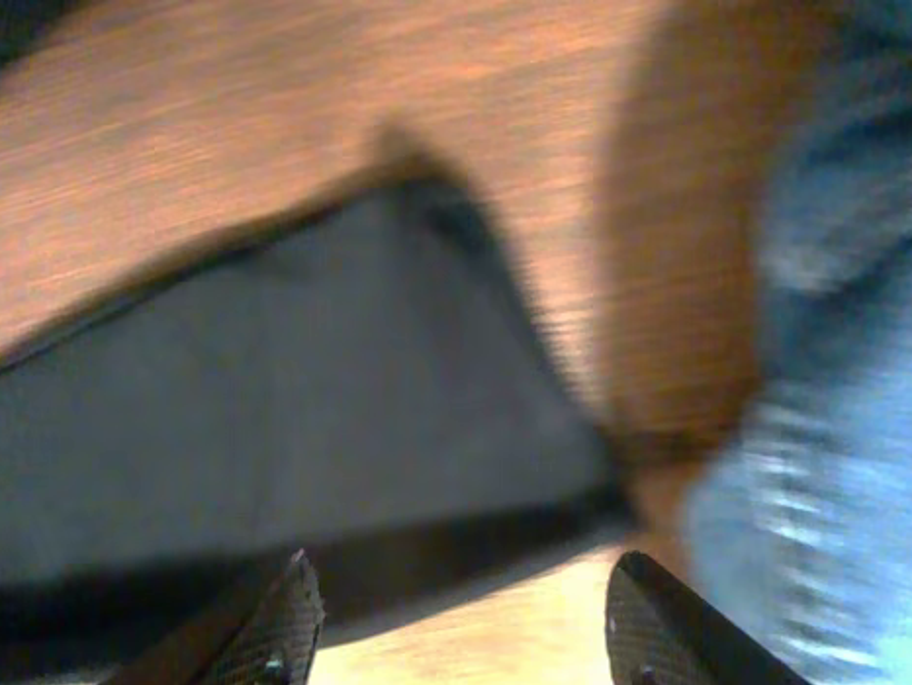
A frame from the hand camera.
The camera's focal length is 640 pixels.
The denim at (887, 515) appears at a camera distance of 121 millimetres.
